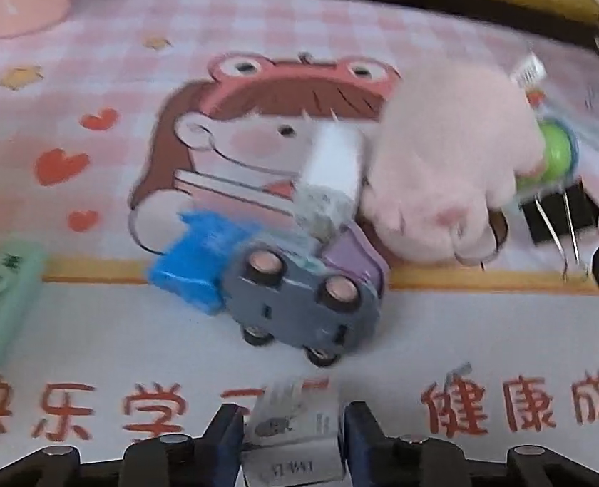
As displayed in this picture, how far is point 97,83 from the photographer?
14.15 inches

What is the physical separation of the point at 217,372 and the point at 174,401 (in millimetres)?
22

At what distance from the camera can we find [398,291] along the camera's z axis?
0.258 meters

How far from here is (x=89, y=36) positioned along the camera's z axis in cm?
41.2

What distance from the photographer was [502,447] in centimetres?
20.5

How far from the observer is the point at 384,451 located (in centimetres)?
10.0

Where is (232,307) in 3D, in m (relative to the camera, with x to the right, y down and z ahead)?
(-0.028, 0.027, 0.221)

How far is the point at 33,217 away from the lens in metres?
0.267

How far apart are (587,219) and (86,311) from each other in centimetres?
26.2

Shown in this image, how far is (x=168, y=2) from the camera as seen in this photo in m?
0.470

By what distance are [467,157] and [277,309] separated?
11.1 cm

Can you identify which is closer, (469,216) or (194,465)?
(194,465)

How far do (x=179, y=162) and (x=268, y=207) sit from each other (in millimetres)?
64

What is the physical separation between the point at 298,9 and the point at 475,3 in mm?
214

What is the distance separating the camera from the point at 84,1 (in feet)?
1.533

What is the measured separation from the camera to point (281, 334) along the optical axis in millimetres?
218

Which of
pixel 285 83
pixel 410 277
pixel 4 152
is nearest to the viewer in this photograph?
pixel 410 277

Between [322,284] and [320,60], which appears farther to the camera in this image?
[320,60]

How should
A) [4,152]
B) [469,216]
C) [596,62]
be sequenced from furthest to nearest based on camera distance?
[596,62] → [4,152] → [469,216]

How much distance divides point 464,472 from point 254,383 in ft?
0.468

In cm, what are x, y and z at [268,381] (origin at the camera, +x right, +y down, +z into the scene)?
(-1.3, 5.8, 21.8)

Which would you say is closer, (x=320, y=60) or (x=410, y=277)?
(x=410, y=277)

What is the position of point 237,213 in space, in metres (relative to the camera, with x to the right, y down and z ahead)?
(-0.033, -0.016, 0.282)
